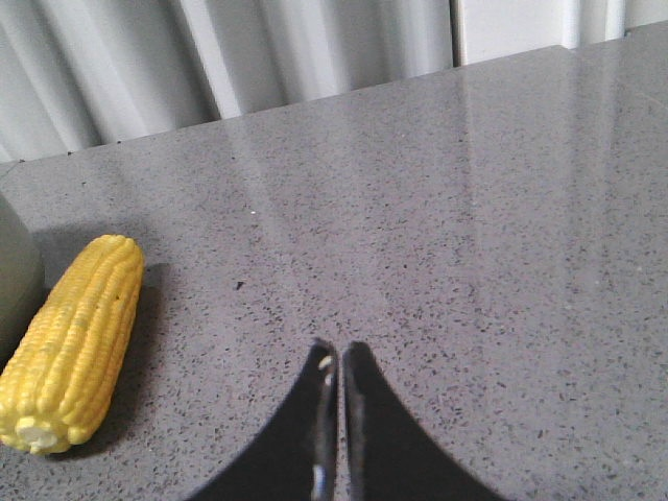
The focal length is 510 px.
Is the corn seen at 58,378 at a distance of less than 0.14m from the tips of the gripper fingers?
No.

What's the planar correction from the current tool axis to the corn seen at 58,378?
Left 0.128m, down 0.073m.

